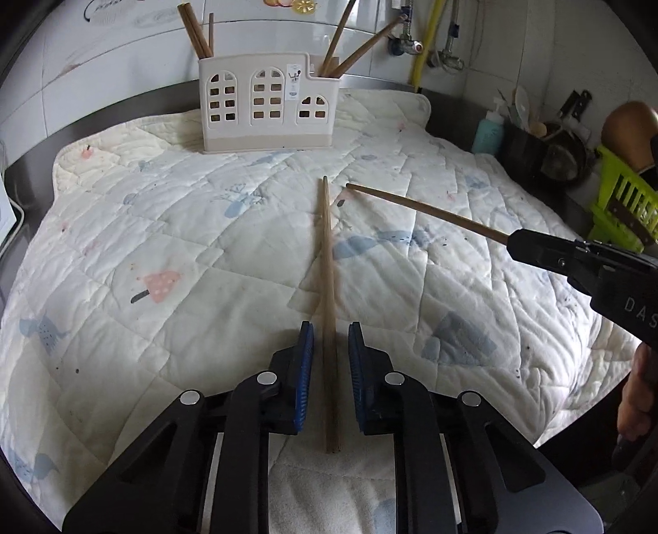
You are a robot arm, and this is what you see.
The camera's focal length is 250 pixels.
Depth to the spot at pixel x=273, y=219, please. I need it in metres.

Roughly 0.196 m.

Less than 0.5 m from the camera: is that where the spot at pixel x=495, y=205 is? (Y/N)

Y.

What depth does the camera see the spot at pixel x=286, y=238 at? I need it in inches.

Roughly 7.1 in.

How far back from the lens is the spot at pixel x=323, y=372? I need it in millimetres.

Roughly 112 mm.

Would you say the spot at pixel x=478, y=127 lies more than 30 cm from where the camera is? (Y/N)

Y.

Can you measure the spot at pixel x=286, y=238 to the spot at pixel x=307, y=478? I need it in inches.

Roughly 5.9 in.

